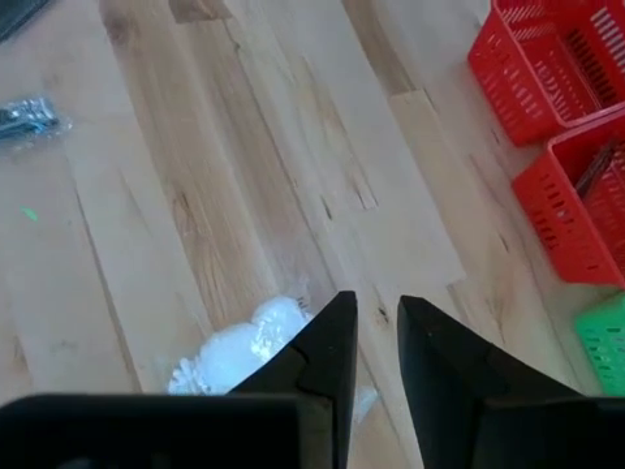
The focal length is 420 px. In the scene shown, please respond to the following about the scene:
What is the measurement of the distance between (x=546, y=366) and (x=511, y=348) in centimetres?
3.2

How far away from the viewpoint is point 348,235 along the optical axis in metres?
0.28

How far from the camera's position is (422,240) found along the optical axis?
29.8 cm

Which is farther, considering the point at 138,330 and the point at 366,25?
the point at 366,25

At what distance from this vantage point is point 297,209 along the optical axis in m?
0.28

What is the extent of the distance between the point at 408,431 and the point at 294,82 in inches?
9.68

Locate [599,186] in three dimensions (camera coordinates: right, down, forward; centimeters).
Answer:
(25.5, -4.2, 36.0)

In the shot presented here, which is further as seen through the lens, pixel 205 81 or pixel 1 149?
pixel 205 81

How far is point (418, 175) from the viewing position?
0.31 metres

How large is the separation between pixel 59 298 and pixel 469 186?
27.9 centimetres

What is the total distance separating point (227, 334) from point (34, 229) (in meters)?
0.12

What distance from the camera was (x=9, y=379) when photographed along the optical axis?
21.3cm

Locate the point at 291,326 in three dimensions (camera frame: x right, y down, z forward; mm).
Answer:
(-11, 49, 228)

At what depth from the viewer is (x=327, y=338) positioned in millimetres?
77

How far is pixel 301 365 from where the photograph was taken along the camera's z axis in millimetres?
67

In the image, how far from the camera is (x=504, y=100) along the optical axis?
1.096 feet

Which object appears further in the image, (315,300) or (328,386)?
(315,300)
